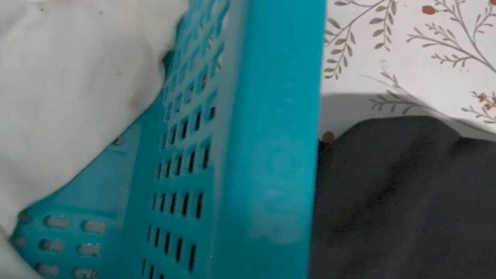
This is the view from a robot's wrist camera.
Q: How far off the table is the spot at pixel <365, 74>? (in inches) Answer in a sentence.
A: Its height is 0.0 in.
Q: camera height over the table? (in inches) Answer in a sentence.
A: The camera is at 6.5 in.
